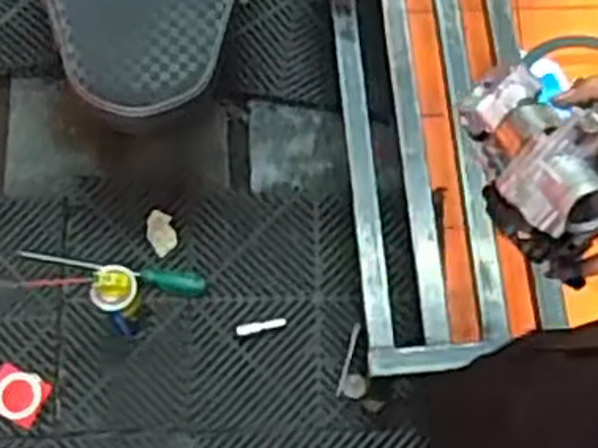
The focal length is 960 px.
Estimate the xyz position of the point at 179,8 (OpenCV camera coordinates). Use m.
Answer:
(-0.163, -0.293, 1.297)

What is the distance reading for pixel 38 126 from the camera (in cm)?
163.6

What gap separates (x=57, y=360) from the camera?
59.60 inches

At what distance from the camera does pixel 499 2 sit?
1.537 meters

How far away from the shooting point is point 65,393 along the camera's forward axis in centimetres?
149.9

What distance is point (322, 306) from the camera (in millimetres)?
1544

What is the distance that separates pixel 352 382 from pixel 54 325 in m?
0.479

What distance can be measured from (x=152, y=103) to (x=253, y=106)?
1.322 feet

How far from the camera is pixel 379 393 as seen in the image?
4.897 ft

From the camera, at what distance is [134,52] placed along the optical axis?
1274 mm

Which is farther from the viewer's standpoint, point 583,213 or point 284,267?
point 284,267

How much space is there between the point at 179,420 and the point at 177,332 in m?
0.137

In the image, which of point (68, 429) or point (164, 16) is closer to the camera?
point (164, 16)

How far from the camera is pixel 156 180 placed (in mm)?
1638

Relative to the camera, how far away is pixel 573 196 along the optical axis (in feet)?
2.027

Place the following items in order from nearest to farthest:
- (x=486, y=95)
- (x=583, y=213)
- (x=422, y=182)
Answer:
(x=583, y=213) < (x=486, y=95) < (x=422, y=182)

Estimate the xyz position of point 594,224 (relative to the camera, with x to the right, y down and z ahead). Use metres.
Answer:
(0.195, 0.000, 0.635)

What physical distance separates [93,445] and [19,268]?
0.307 meters

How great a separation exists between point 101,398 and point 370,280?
1.501 feet

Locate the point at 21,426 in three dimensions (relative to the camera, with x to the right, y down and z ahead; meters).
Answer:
(-0.428, 0.312, 1.486)

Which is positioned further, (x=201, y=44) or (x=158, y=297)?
(x=158, y=297)

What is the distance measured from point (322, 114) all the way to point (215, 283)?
1.181 feet

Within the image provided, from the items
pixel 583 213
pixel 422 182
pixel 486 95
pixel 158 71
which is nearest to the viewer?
pixel 583 213
